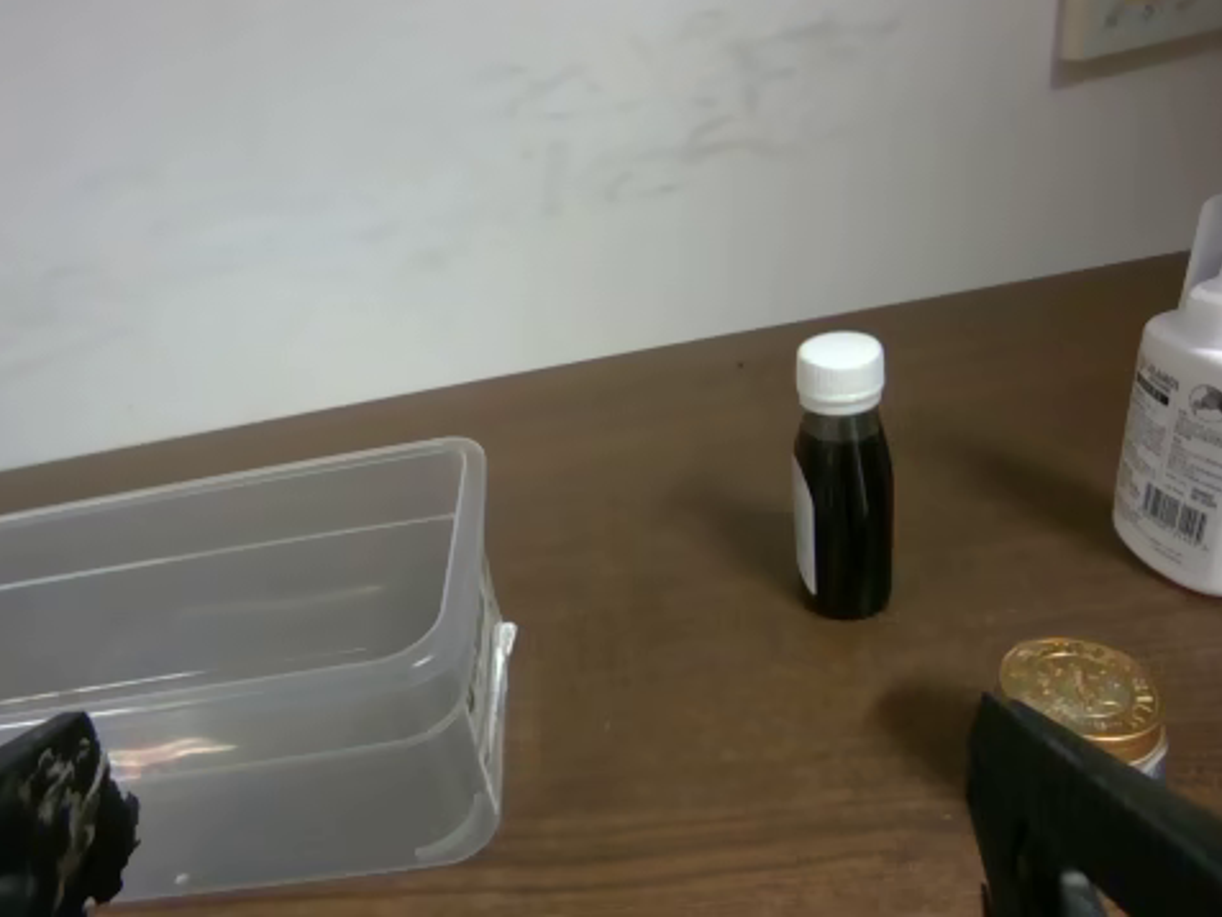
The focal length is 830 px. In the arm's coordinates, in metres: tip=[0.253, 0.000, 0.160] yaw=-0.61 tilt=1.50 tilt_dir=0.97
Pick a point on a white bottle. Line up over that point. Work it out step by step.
White bottle: at (1215, 400)
Where the gripper would land: below the image
Gap right in the image ≈ 0.224 m
Gap up in the image ≈ 0.186 m
Image right, in the arm's axes = (cos(yaw), sin(yaw)) = (cos(-0.61), sin(-0.61)) = (0.820, -0.573)
Image up, in the arm's axes = (-sin(yaw), cos(yaw)) = (0.573, 0.820)
Move = gap right * image right + gap up * image up = 0.224 * (0.820, -0.573) + 0.186 * (0.573, 0.820) = (0.290, 0.024) m
New position = tip + move = (0.253, 0.000) + (0.290, 0.024) = (0.543, 0.024) m
Distance to move = sqrt(0.290^2 + 0.024^2) = 0.291 m
Lined up already (within 0.02 m)? 0.291 >= 0.02, so no
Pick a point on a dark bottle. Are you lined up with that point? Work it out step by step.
Dark bottle: at (846, 477)
Where the gripper would land: below the image
Gap right in the image ≈ 0.107 m
Gap up in the image ≈ 0.202 m
Image right, in the arm's axes = (cos(yaw), sin(yaw)) = (cos(-0.61), sin(-0.61)) = (0.820, -0.573)
Image up, in the arm's axes = (-sin(yaw), cos(yaw)) = (0.573, 0.820)
Move = gap right * image right + gap up * image up = 0.107 * (0.820, -0.573) + 0.202 * (0.573, 0.820) = (0.203, 0.104) m
New position = tip + move = (0.253, 0.000) + (0.203, 0.104) = (0.456, 0.104) m
Distance to move = sqrt(0.203^2 + 0.104^2) = 0.228 m
Lined up (within 0.02 m)? 0.228 >= 0.02, so no
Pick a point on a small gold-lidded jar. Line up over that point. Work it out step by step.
Small gold-lidded jar: at (1079, 705)
Where the gripper would land: below the image
Gap right in the image ≈ 0.134 m
Gap up in the image ≈ 0.098 m
Image right, in the arm's axes = (cos(yaw), sin(yaw)) = (cos(-0.61), sin(-0.61)) = (0.820, -0.573)
Image up, in the arm's axes = (-sin(yaw), cos(yaw)) = (0.573, 0.820)
Move = gap right * image right + gap up * image up = 0.134 * (0.820, -0.573) + 0.098 * (0.573, 0.820) = (0.166, 0.004) m
New position = tip + move = (0.253, 0.000) + (0.166, 0.004) = (0.419, 0.004) m
Distance to move = sqrt(0.166^2 + 0.004^2) = 0.166 m
Lined up already (within 0.02 m)? 0.166 >= 0.02, so no
